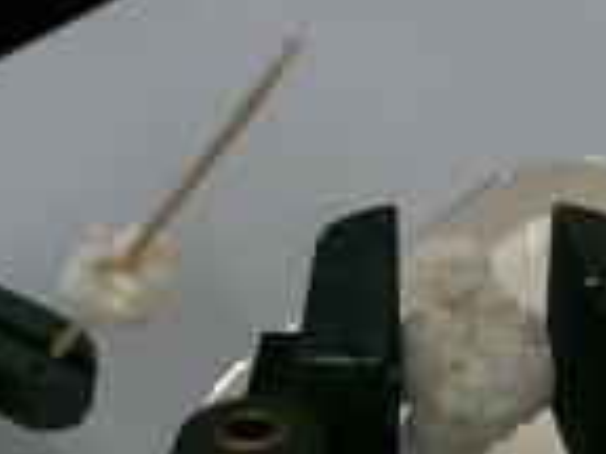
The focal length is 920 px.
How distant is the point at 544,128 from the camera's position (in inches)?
12.60

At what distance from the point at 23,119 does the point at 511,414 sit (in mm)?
420

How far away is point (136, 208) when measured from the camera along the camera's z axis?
375 millimetres

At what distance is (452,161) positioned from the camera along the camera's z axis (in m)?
0.324

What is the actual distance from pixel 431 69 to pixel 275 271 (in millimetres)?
118

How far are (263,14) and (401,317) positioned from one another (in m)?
0.393

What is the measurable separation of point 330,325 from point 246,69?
363 millimetres

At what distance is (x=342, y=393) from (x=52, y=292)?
0.965ft

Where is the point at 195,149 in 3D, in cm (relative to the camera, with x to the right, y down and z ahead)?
(-4.4, -3.3, 39.2)

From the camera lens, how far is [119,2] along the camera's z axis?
1.787 feet

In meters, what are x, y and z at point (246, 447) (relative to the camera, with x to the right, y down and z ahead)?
(-0.004, 0.016, 0.066)

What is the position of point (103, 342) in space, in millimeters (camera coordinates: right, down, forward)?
(-67, 39, 320)

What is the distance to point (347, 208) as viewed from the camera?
32.7 cm

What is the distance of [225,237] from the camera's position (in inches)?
13.37

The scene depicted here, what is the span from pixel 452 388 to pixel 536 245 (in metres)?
0.198

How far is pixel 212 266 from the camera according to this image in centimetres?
32.8

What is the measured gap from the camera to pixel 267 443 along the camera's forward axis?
2.61 inches

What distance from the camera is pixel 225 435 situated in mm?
68
